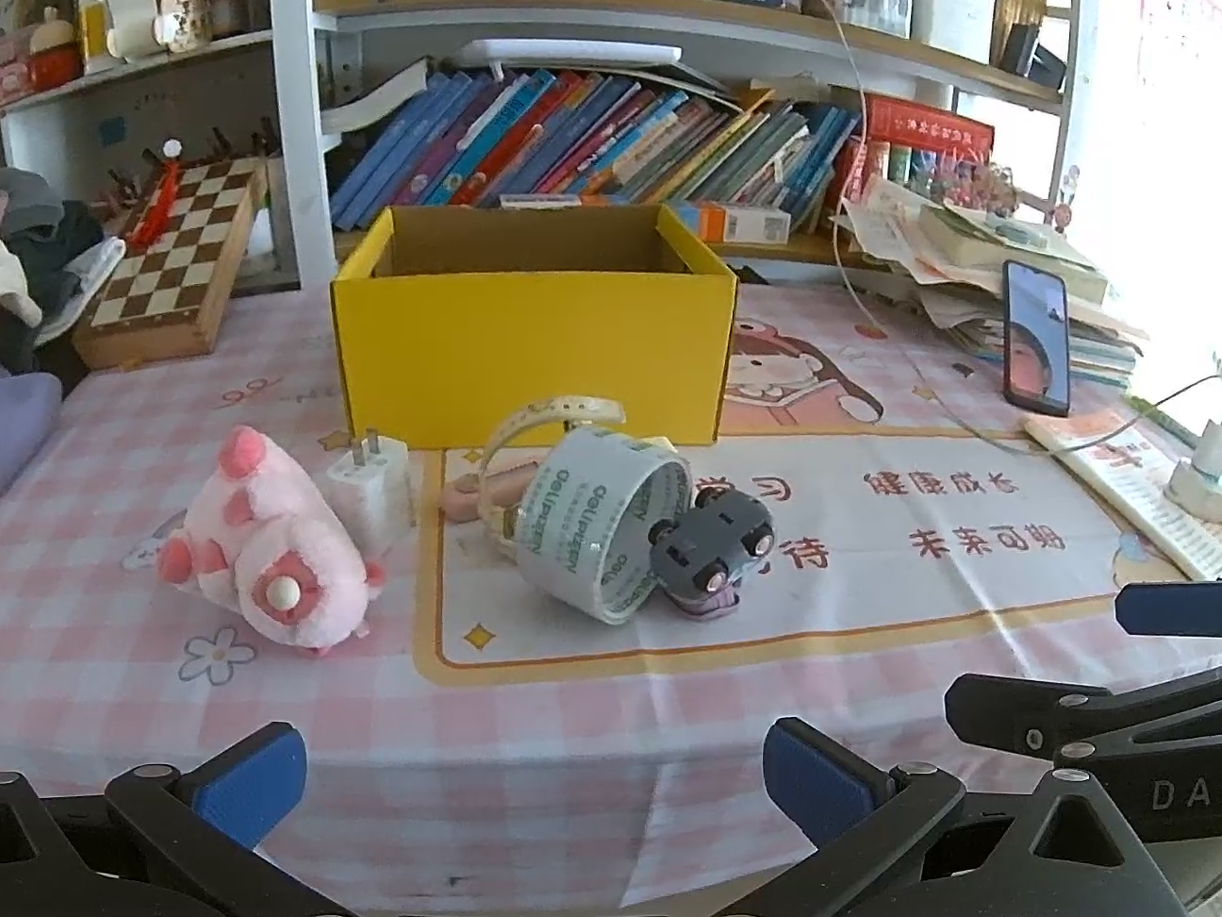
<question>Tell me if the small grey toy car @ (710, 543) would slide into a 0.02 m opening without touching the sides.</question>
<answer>nope</answer>
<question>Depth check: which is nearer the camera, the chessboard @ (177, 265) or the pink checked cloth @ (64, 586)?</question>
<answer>The pink checked cloth is the nearer one.</answer>
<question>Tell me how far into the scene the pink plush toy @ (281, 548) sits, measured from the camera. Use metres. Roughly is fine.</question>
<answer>I'd say 0.28 m.</answer>
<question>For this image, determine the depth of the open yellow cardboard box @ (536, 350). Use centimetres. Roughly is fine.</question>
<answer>The open yellow cardboard box @ (536, 350) sits about 41 cm away.</answer>
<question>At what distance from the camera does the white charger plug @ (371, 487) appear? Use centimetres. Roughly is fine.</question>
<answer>Depth: 34 cm.</answer>
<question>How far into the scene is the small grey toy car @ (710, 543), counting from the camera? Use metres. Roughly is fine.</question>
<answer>It's 0.31 m away.</answer>
